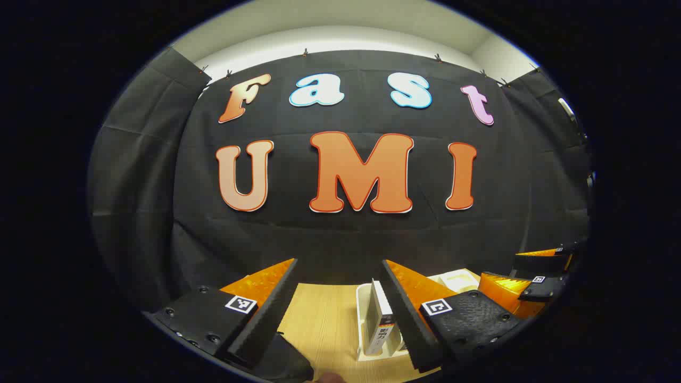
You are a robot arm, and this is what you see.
> Estimate the distance from the camera to the spot at pixel <235, 244>. Report lengths in centimetres.
66.0
> What distance separates the spot at pixel <455, 207> from the camera in centimetres?
57.3
> What distance separates the spot at pixel <341, 143> from the camera in centimetres?
56.7
> Estimate the distance from the camera to the spot at pixel <204, 148>. Report lengths in centimetres.
63.5
> If I'm looking through this camera, how far away is the spot at pixel <276, 108> in centimetres?
58.8
> How far is the spot at pixel <241, 188> from where the picture was taken in centimetres?
63.5
> What is the depth value of the spot at pixel <331, 227> in centimetres?
62.0
